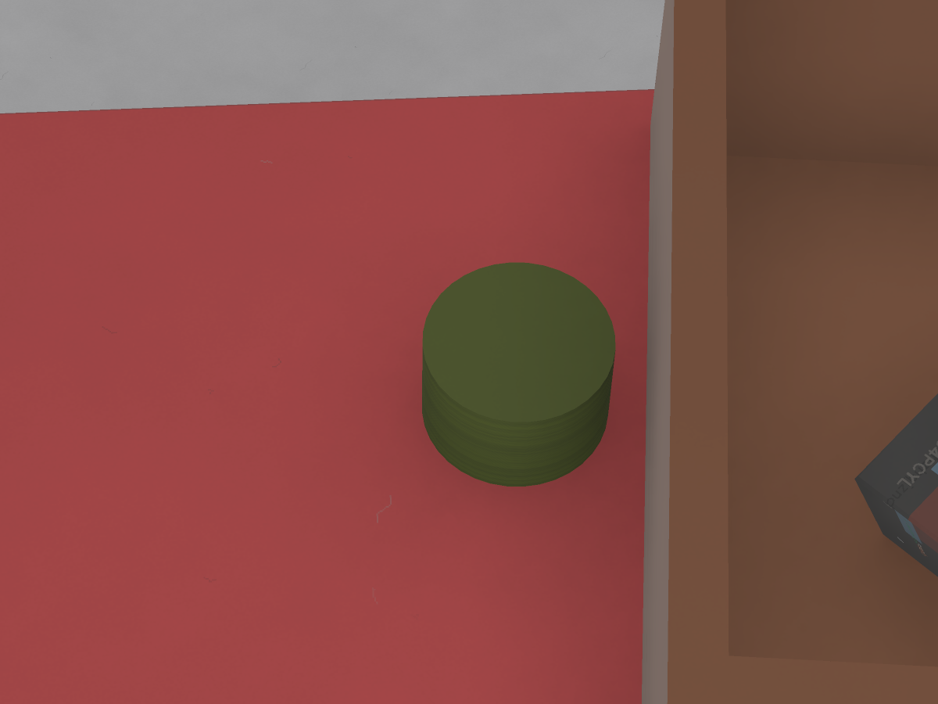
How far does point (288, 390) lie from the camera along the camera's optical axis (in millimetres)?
640

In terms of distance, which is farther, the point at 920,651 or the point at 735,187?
the point at 735,187

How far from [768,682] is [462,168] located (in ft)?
0.66

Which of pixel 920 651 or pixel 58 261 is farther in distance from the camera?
pixel 58 261

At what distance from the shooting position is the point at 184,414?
0.64 meters

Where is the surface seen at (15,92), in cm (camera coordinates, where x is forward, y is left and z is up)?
(123.1, 20.3, 11.6)

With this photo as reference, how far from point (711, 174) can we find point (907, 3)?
79 millimetres

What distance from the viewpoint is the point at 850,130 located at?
667mm

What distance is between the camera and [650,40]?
4.030 ft

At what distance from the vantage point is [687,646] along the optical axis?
1.706ft

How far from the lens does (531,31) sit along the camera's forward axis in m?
1.22

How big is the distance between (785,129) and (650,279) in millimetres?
54

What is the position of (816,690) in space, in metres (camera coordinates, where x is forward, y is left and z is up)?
(0.515, -0.065, -0.063)

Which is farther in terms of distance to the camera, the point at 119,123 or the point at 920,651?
the point at 119,123

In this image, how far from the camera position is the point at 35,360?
64.3 cm

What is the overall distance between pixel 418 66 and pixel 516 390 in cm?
64.1

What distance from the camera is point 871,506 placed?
1.982 feet

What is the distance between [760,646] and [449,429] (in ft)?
0.28

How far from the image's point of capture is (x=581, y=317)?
2.034 feet

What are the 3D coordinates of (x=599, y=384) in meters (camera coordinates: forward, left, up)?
(0.610, -0.029, -0.007)

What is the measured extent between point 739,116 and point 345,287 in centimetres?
10.4
